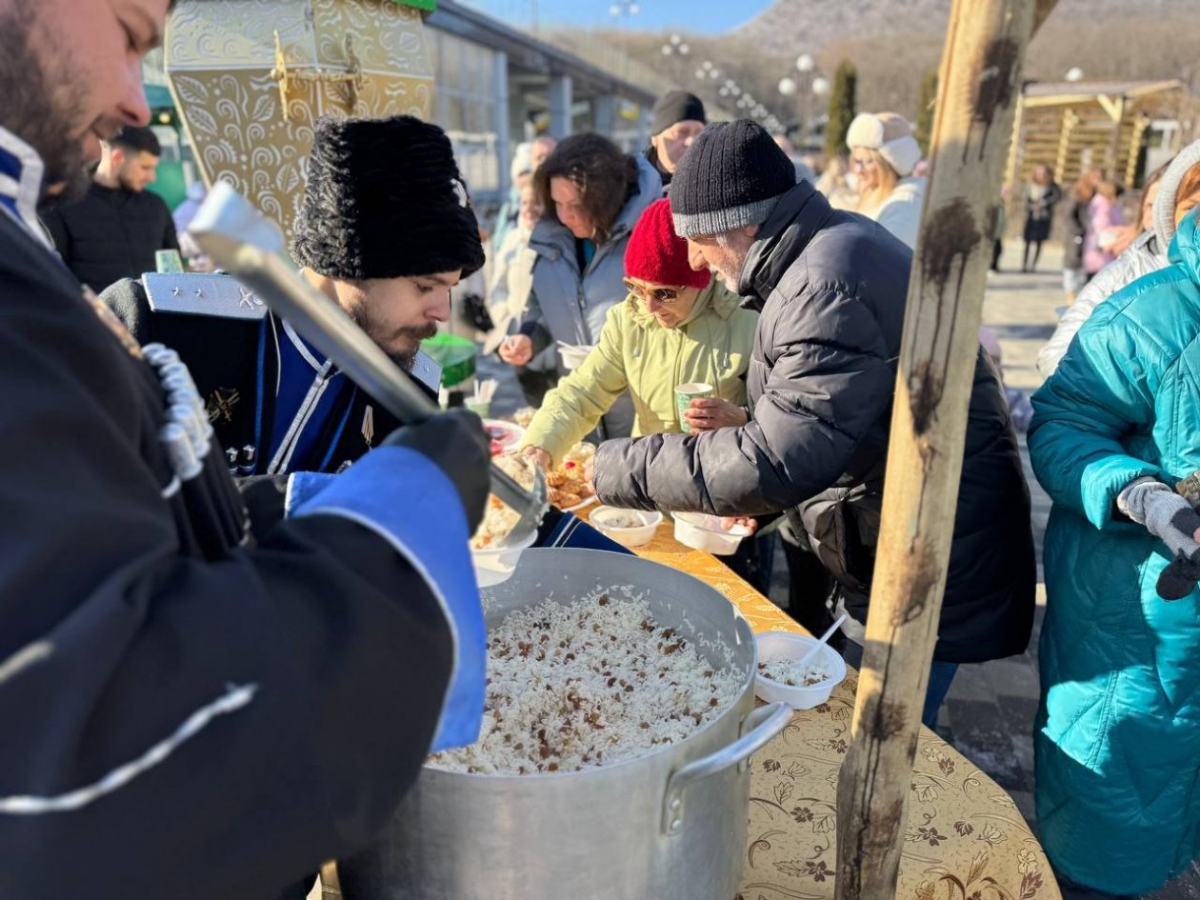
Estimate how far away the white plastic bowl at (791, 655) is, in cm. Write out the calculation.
Edges: (756, 672), (847, 671)
Physical size parallel to the image plane ≈ 18.8 cm
Apparent size = √((847 − 756)² + (672 − 671)²) = 91 px
Focal length ≈ 810 px
Distance = focal length × physical size ÷ apparent size = 810 × 18.8 ÷ 91 = 167.3 cm
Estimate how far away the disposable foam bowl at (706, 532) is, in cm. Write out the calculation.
Edges: (671, 515), (749, 535)
Physical size parallel to the image plane ≈ 23.4 cm
Apparent size = √((749 − 671)² + (535 − 515)²) = 81 px
Distance = focal length × physical size ÷ apparent size = 810 × 23.4 ÷ 81 = 234.0 cm
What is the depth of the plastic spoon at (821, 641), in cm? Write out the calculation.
Edges: (846, 612), (801, 667)
Physical size parallel to the image plane ≈ 14.6 cm
Apparent size = √((846 − 801)² + (667 − 612)²) = 71 px
Distance = focal length × physical size ÷ apparent size = 810 × 14.6 ÷ 71 = 166.6 cm
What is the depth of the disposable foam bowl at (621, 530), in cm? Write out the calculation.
Edges: (588, 515), (660, 524)
Physical size parallel to the image plane ≈ 21.4 cm
Apparent size = √((660 − 588)² + (524 − 515)²) = 73 px
Distance = focal length × physical size ÷ apparent size = 810 × 21.4 ÷ 73 = 237.5 cm
